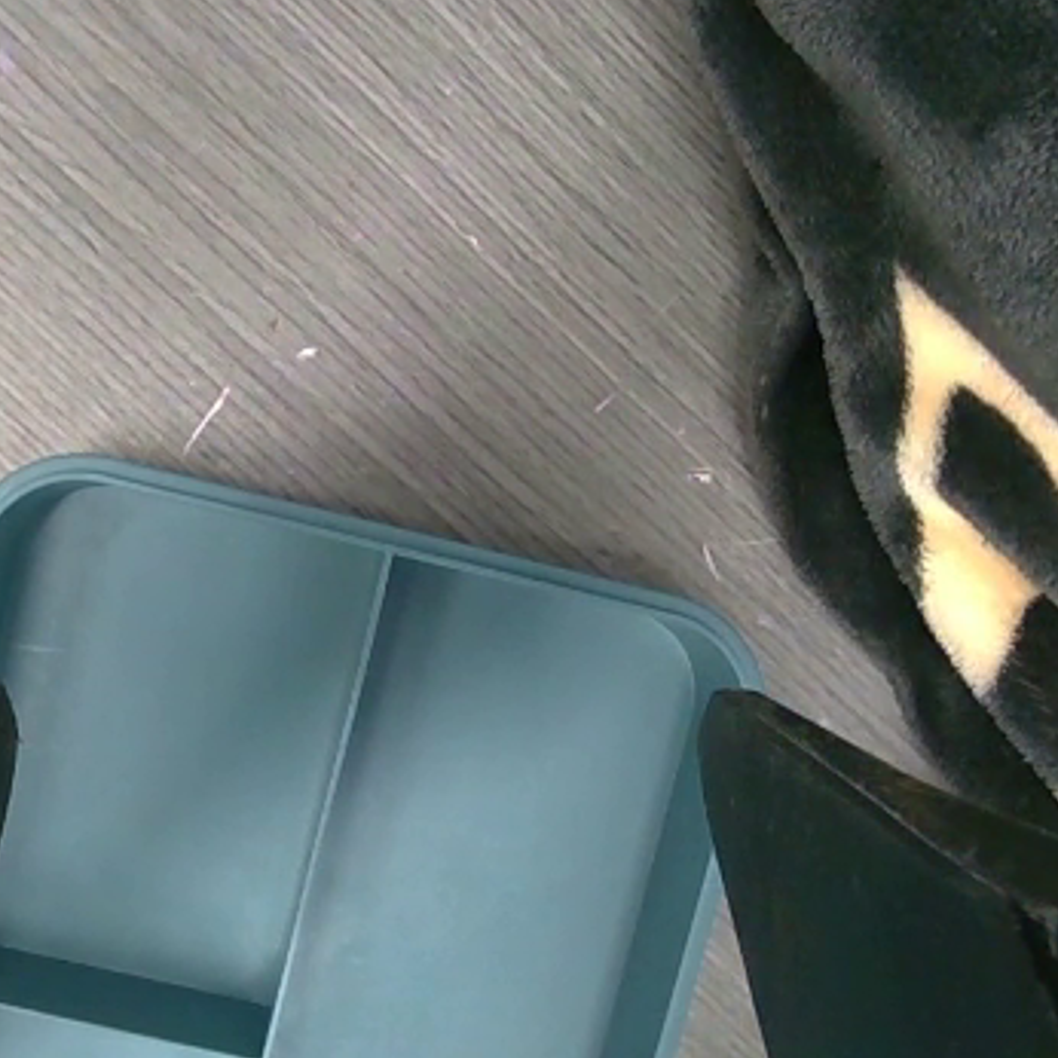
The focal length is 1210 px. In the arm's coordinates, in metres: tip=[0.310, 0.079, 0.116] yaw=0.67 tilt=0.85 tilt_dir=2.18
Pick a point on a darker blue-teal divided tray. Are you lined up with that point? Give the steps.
Darker blue-teal divided tray: pixel (356, 894)
Spot straight below the gripper: (325, 640)
Error right in the image ~ 0.008 m
Error up in the image ~ -0.055 m
Image right, in the arm's axes = (cos(yaw), sin(yaw)) = (cos(0.67), sin(0.67)) = (0.784, 0.621)
Image up, in the arm's axes = (-sin(yaw), cos(yaw)) = (-0.621, 0.784)
Move = error right * image right + error up * image up = 0.008 * (0.784, 0.621) + (-0.055) * (-0.621, 0.784) = (0.040, -0.038) m
Goal = tip + move = (0.310, 0.079) + (0.040, -0.038) = (0.350, 0.041) m
Distance to move = sqrt(0.040**2 + (-0.038)**2) = 0.055 m
Lined up (within 0.02 m)? 0.055 >= 0.02, so no
